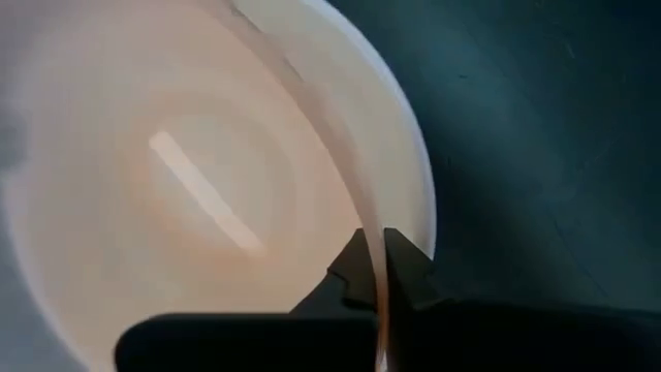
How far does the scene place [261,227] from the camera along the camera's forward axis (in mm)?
154

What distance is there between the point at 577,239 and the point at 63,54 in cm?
23.7

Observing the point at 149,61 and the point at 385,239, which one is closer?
the point at 385,239

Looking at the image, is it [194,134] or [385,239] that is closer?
[385,239]

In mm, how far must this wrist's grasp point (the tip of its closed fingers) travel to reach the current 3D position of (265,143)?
67

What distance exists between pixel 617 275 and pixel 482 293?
5.8cm

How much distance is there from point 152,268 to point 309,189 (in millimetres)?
84

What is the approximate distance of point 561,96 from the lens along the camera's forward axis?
15.4 cm

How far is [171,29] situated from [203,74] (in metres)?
0.020

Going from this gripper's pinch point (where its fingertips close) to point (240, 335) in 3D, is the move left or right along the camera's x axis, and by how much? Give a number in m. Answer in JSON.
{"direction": "left", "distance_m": 0.020}

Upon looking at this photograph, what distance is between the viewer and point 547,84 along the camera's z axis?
156mm

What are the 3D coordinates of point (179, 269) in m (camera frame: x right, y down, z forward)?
(-0.072, 0.038, 0.157)

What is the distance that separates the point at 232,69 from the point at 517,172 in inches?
5.50

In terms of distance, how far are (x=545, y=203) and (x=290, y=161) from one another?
0.122 m

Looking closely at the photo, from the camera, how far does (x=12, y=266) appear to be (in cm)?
14.7

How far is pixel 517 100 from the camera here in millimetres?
160

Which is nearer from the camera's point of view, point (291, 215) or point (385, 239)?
point (385, 239)

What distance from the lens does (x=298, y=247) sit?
15.0 centimetres

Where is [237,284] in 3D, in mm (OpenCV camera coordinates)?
(-44, 45, 154)

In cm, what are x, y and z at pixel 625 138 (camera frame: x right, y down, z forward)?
(13.1, -2.2, 14.8)

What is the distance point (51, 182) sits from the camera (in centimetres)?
14.7

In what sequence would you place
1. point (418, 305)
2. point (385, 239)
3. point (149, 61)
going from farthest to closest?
point (149, 61), point (385, 239), point (418, 305)

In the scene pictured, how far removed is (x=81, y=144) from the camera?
14.6 centimetres

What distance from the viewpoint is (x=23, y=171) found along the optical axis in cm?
14.3

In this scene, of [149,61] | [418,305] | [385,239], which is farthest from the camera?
[149,61]

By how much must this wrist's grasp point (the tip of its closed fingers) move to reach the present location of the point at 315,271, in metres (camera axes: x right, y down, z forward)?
(-0.018, 0.018, 0.038)

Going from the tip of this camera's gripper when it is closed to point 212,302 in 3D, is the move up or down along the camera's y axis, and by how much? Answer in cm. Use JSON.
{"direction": "down", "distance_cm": 3.4}
